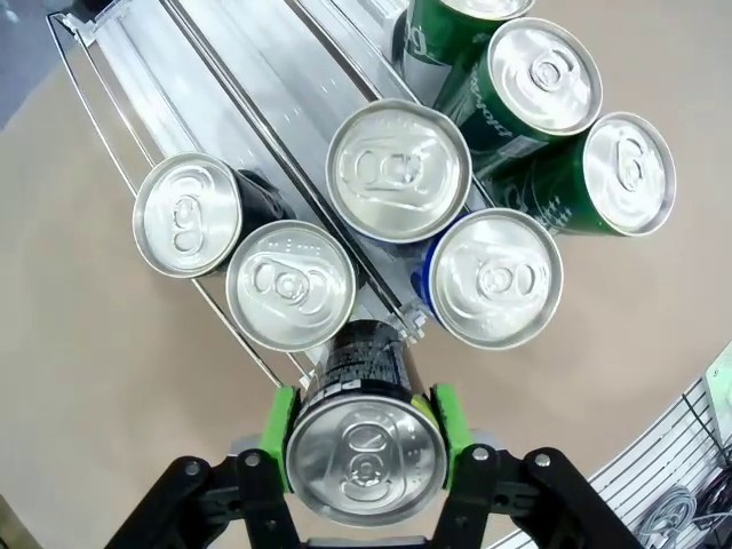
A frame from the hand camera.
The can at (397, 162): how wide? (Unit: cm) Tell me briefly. Approximately 5.1 centimeters.
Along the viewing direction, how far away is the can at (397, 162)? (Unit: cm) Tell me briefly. 14.1 centimeters from the camera.
